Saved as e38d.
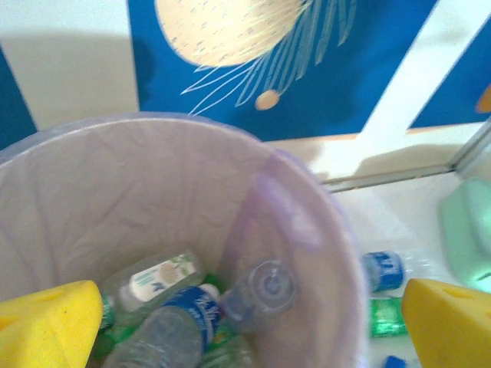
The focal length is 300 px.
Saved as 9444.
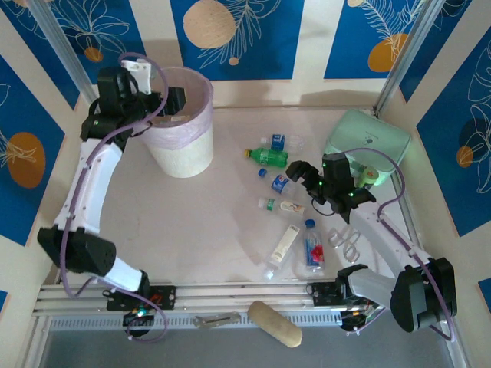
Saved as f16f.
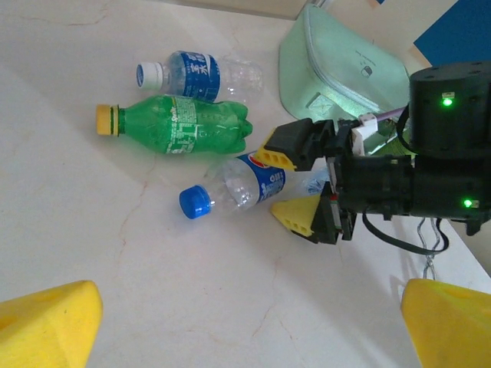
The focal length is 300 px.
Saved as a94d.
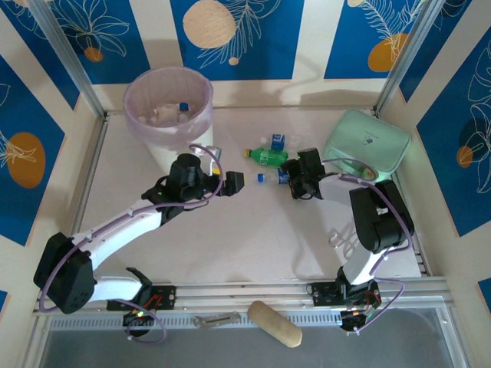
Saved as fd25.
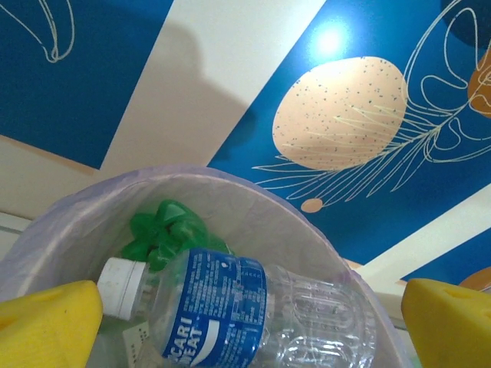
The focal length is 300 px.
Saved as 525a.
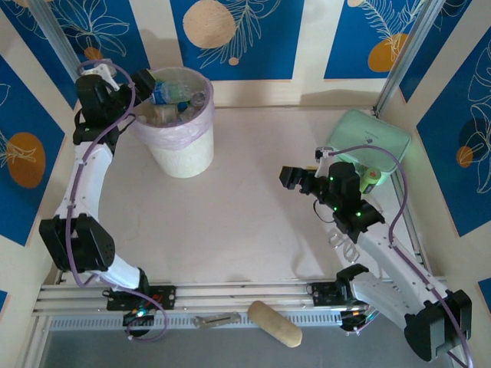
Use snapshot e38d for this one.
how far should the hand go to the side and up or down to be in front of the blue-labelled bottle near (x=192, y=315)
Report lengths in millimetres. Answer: 55 millimeters to the left, 169 millimeters down
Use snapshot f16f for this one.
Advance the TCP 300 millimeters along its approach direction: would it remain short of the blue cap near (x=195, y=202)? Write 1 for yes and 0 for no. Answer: 0
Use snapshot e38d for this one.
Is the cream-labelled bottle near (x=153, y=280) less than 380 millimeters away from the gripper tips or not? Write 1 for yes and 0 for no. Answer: 1
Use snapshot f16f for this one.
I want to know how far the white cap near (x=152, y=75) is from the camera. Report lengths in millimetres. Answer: around 332 millimeters
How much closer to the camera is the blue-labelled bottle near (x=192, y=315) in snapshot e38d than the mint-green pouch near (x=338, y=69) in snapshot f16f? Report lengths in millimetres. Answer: 171 millimeters
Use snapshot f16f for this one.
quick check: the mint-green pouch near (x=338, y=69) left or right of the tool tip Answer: right
